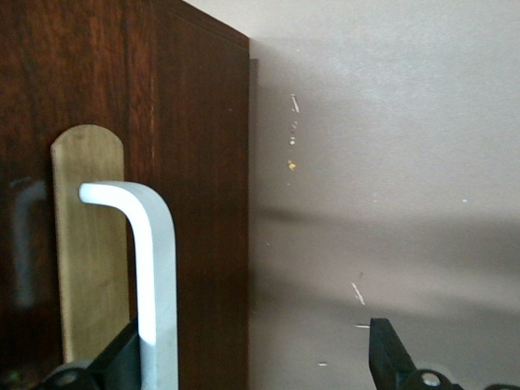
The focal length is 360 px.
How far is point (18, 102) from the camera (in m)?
0.116
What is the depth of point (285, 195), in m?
0.272
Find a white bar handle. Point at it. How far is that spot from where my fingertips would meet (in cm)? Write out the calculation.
Where the fingertips would meet: at (263, 325), depth ≈ 16.4 cm
White bar handle: at (146, 210), depth ≈ 12.3 cm
Forward = object depth − fingertip depth = 12.3 − 16.4 = -4.1 cm
Right of the fingertips ≈ -3.8 cm
Down from the fingertips ≈ -5.5 cm
Total distance = √(forward² + right² + down²) = √((-4.1)² + (-3.8)² + (-5.5)²) = 7.8 cm
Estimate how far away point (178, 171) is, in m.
0.195
